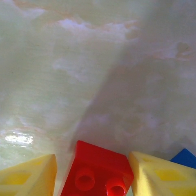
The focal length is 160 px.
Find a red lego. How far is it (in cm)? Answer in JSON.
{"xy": [98, 173], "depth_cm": 7.9}
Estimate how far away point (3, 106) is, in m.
0.091
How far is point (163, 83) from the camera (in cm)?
8.8
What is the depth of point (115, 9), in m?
0.081
